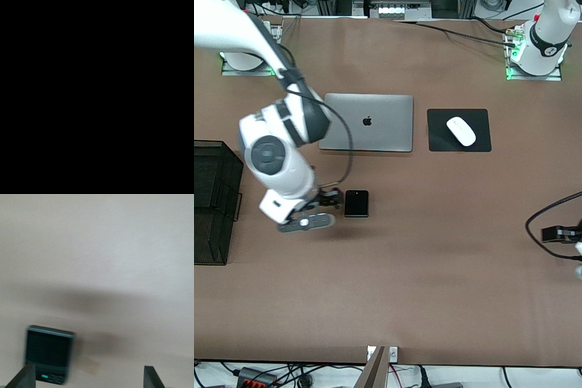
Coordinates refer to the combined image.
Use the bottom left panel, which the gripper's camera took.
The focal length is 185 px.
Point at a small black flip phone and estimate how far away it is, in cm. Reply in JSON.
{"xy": [49, 354], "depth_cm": 27.8}
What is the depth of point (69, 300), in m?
0.281
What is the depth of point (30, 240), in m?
0.273
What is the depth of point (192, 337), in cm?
27.6
